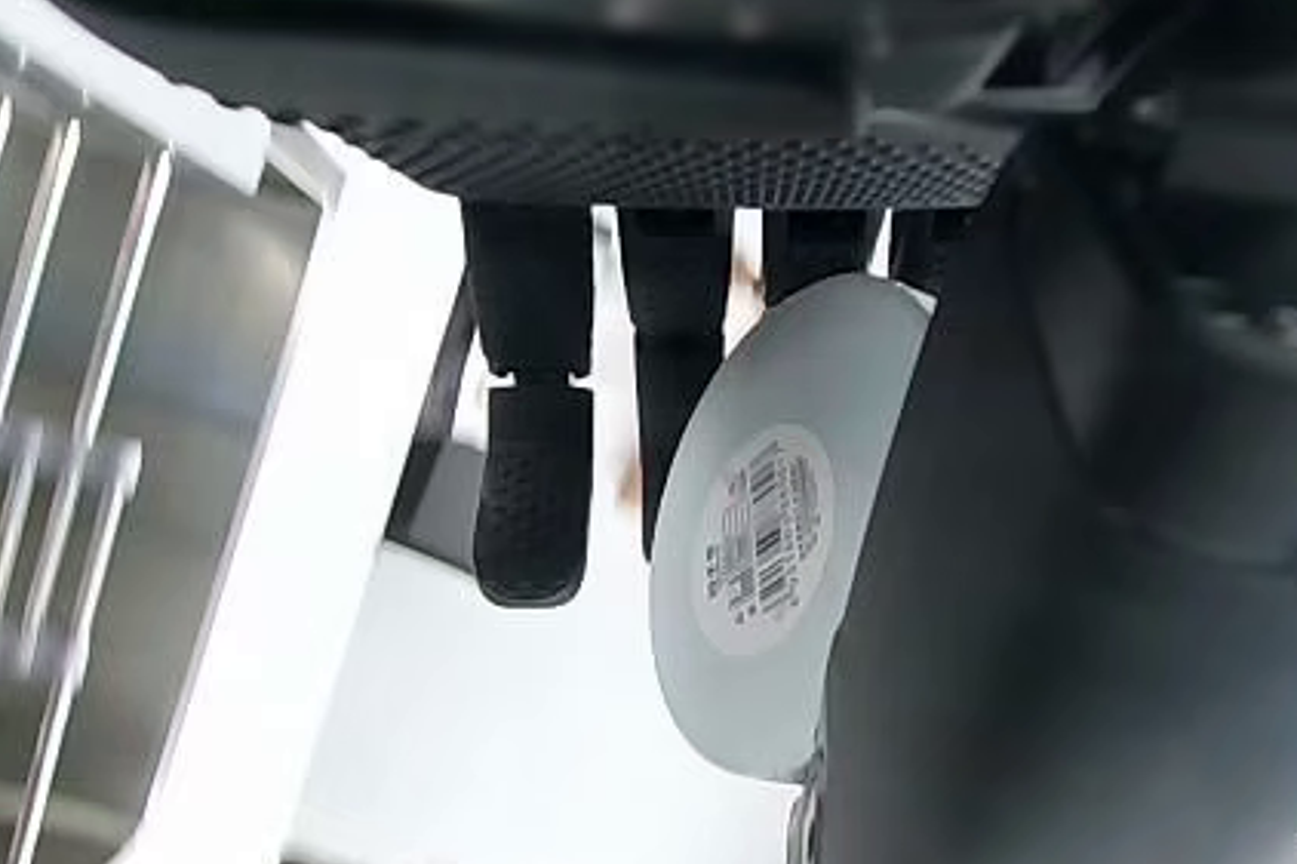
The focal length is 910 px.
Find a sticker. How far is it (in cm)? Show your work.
Location: (769, 511)
Endpoints: (731, 654), (795, 430)
Size in the image = √((795 − 731)² + (654 − 430)²) = 233 px
Actual size ≈ 2.8 cm
Distance from the camera = focal length × actual size / size in the image = 910 × 2.8 / 233 = 10.9 cm
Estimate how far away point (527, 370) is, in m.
0.148
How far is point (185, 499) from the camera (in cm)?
47.8
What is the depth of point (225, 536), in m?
0.487
